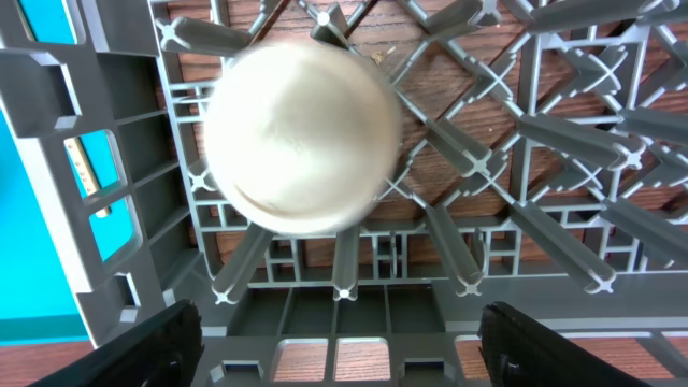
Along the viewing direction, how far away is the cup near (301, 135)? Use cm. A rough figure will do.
10cm
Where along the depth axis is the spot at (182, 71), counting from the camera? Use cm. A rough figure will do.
21cm
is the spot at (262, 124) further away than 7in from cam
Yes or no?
No
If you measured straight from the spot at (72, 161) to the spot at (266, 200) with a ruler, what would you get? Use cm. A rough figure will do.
19cm
